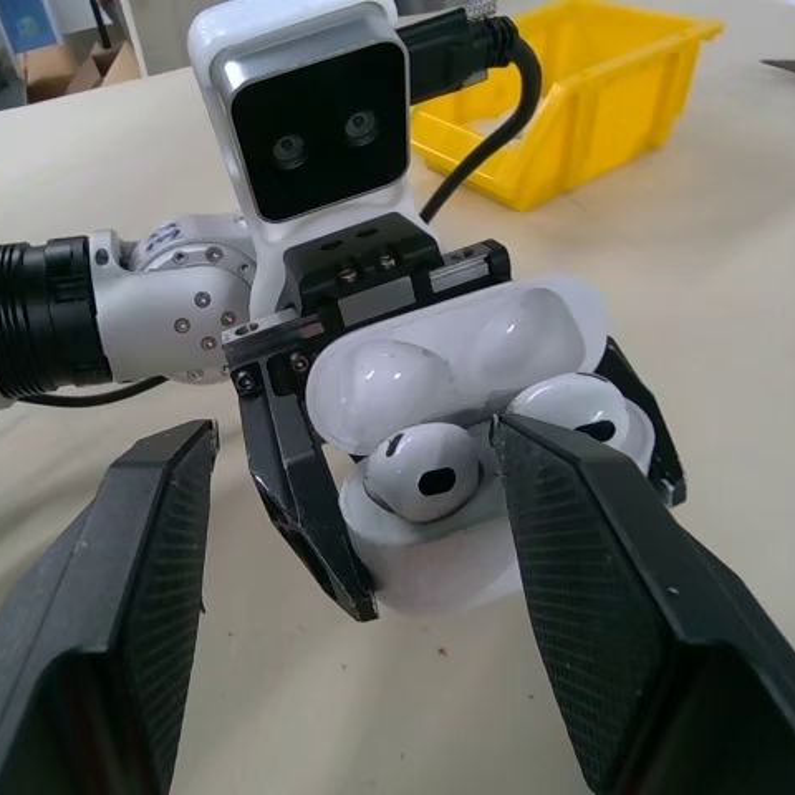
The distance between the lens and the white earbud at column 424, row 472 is 11 cm.
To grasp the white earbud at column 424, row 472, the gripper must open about 2 cm.
